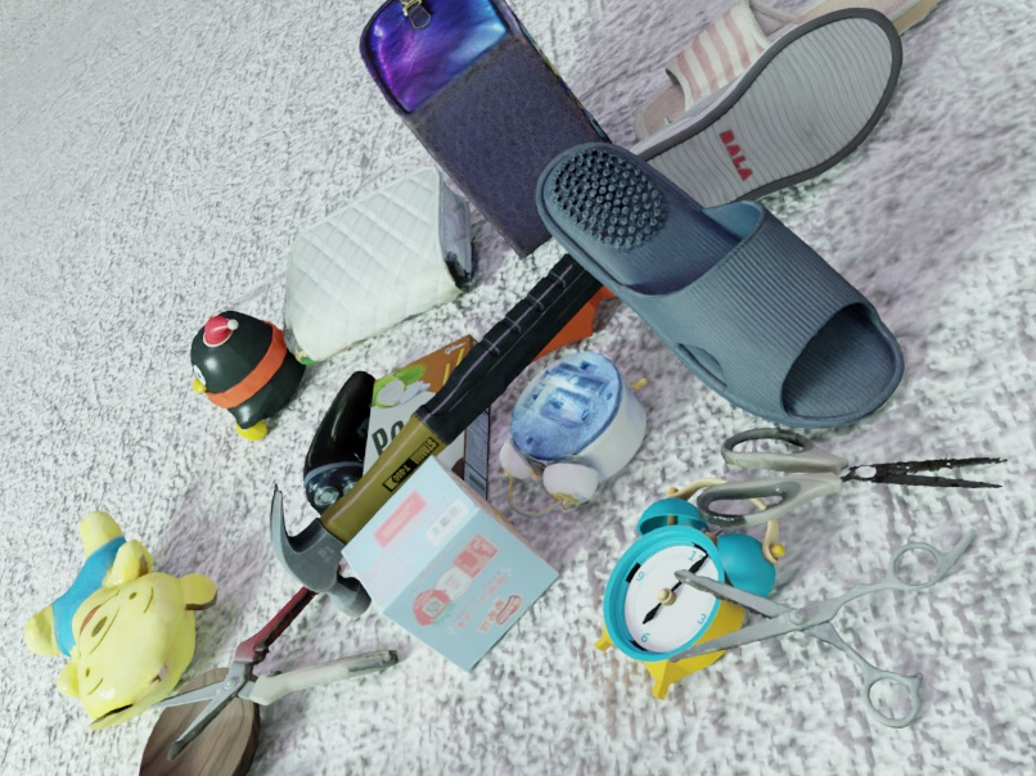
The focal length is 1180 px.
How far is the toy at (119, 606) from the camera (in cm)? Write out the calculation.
Opposite edges: (172, 574), (90, 728)
Actual size across the line of sight ≈ 14.9 cm
Apparent size = √((172 - 90)² + (728 - 574)²) = 174 px
Depth = focal length × actual size / apparent size = 1180 × 14.9 / 174 = 101.0 cm
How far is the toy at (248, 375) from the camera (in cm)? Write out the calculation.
Opposite edges: (202, 325), (285, 406)
Actual size across the line of sight ≈ 10.9 cm
Apparent size = √((285 - 202)² + (406 - 325)²) = 116 px
Depth = focal length × actual size / apparent size = 1180 × 10.9 / 116 = 110.9 cm
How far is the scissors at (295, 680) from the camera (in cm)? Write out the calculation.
Opposite edges: (167, 749), (396, 652)
Actual size across the line of sight ≈ 18.2 cm
Apparent size = √((396 - 167)² + (749 - 652)²) = 249 px
Depth = focal length × actual size / apparent size = 1180 × 18.2 / 249 = 86.2 cm
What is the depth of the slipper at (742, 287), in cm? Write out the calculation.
Opposite edges: (571, 148), (865, 417)
Actual size across the line of sight ≈ 24.4 cm
Apparent size = √((865 - 571)² + (417 - 148)²) = 398 px
Depth = focal length × actual size / apparent size = 1180 × 24.4 / 398 = 72.3 cm
